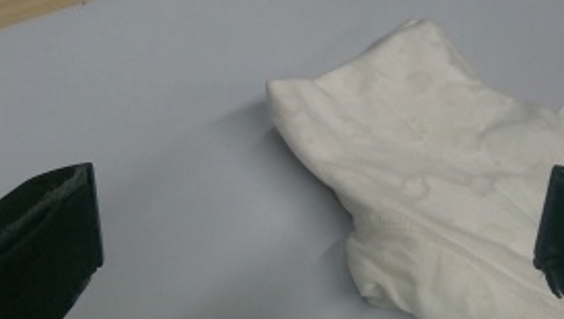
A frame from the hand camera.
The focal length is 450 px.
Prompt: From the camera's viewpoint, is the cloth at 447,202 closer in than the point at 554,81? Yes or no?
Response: Yes.

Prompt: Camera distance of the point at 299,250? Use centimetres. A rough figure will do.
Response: 19

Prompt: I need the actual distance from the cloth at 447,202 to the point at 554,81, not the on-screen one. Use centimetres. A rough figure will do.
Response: 18

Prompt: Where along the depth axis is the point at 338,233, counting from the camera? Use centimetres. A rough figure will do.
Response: 20

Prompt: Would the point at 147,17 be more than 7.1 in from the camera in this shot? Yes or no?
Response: Yes.

